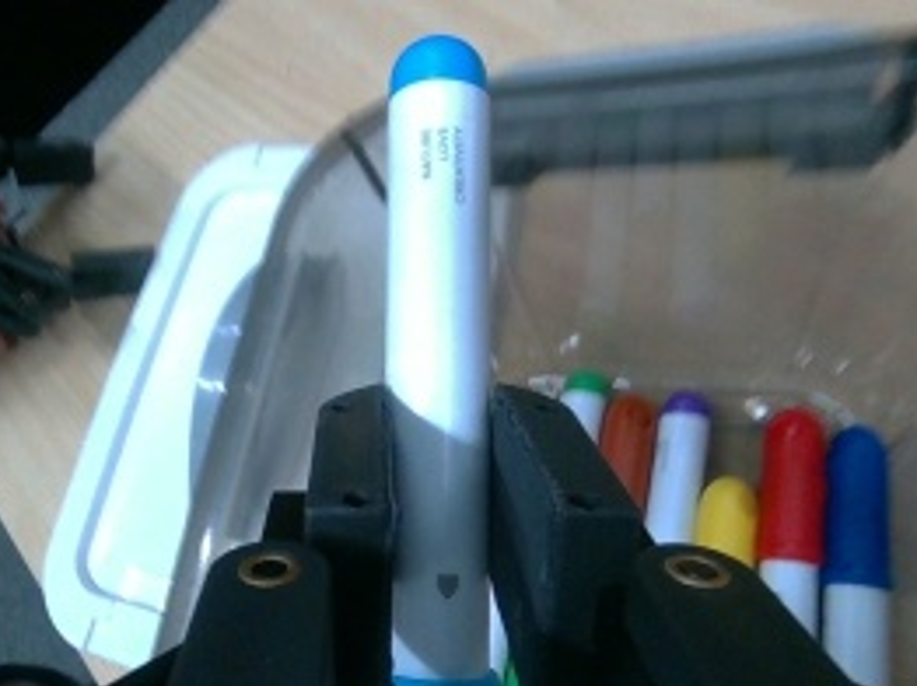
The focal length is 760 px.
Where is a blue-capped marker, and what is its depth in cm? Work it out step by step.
Pixel: (855, 568)
Edges: (827, 560), (890, 560)
Size in the image = 890 − 827 = 63 px
Physical size ≈ 1.6 cm
Depth = focal length × physical size ÷ size in the image = 760 × 1.6 ÷ 63 = 19.3 cm
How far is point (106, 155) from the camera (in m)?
0.43
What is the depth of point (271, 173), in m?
0.35
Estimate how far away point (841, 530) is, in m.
0.21
